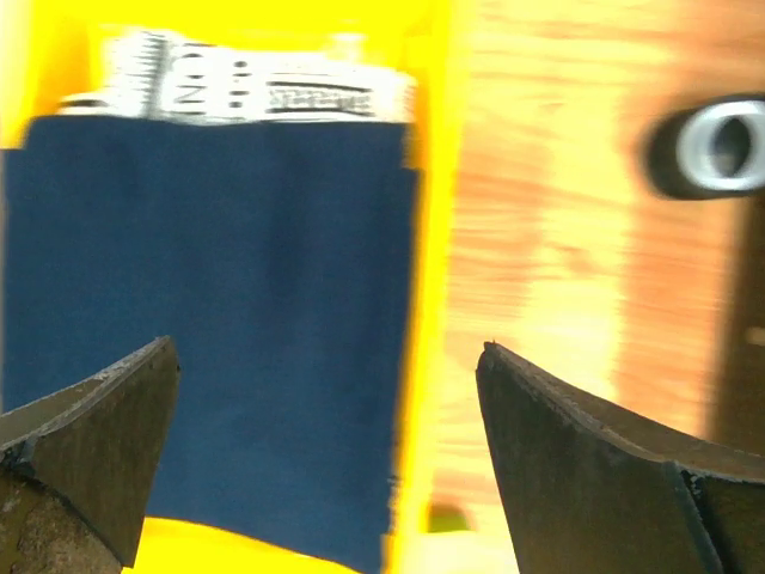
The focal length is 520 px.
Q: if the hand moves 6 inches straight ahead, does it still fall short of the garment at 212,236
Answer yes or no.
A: No
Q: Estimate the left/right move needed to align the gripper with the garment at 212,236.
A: Left by 2.5 inches
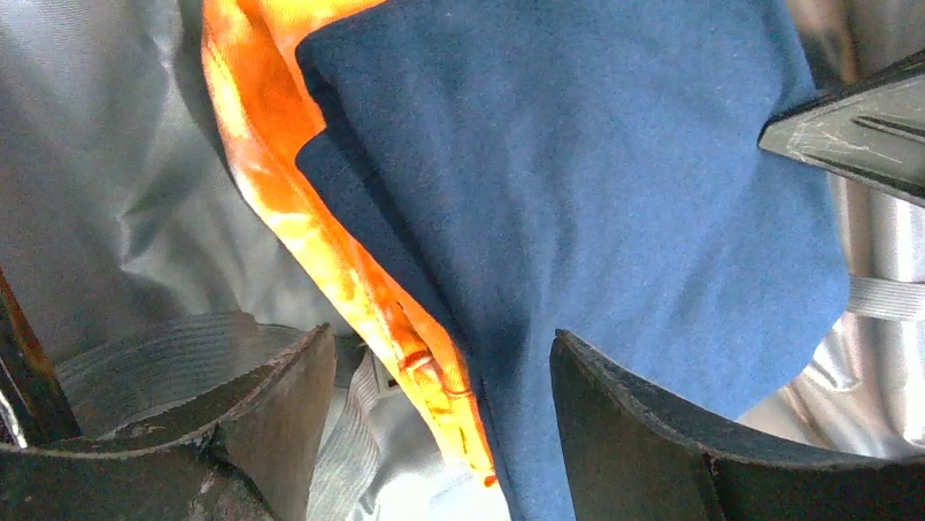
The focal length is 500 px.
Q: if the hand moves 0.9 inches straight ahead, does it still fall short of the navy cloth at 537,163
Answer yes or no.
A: Yes
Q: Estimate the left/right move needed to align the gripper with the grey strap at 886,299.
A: Right by 10.1 inches
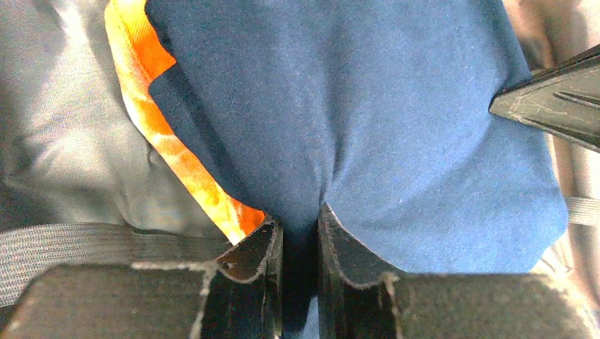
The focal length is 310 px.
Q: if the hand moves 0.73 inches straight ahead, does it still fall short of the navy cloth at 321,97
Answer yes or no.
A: Yes
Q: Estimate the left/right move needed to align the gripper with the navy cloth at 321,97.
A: Right by 0.4 inches
